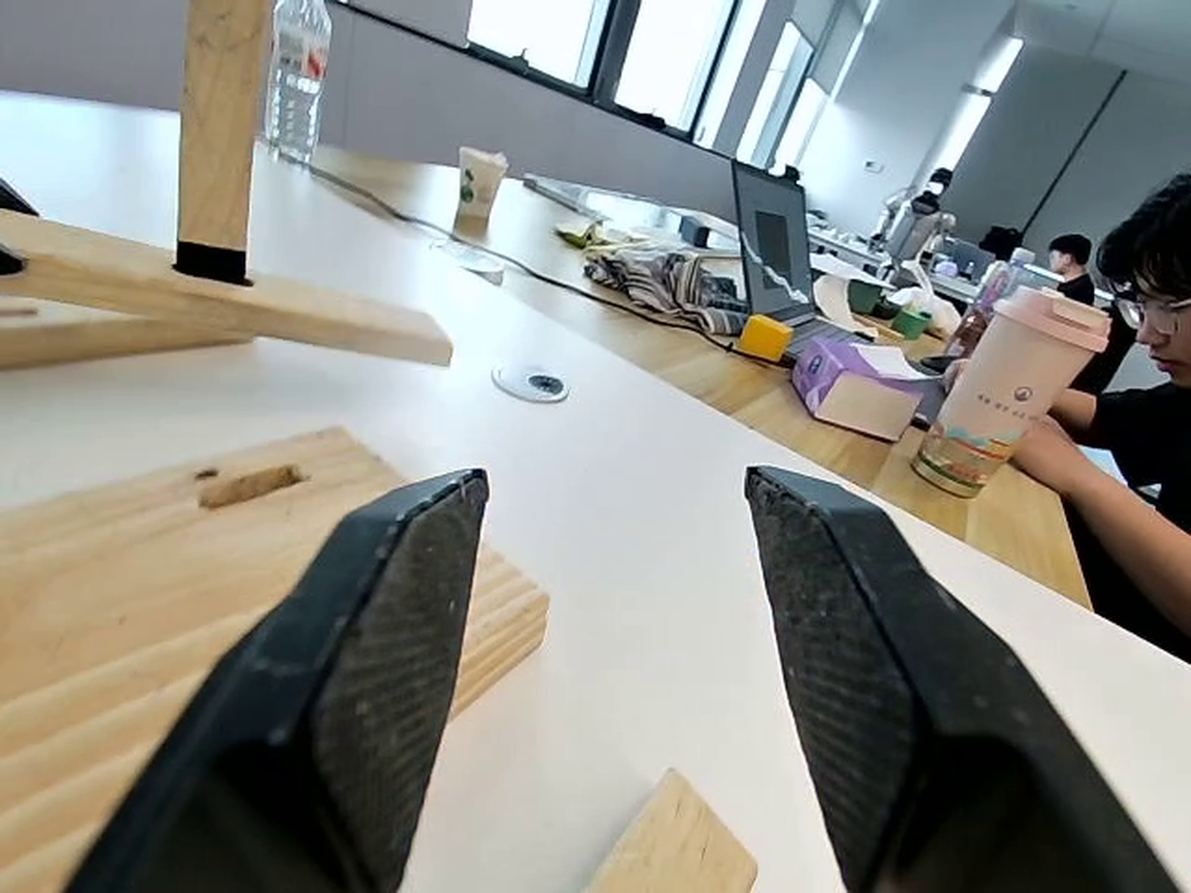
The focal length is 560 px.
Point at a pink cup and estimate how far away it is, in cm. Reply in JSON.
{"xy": [998, 382], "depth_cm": 49.6}
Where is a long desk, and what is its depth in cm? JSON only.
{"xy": [845, 449], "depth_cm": 56.9}
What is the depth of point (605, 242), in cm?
100.6
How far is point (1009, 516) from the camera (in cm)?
55.1
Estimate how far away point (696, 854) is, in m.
0.15
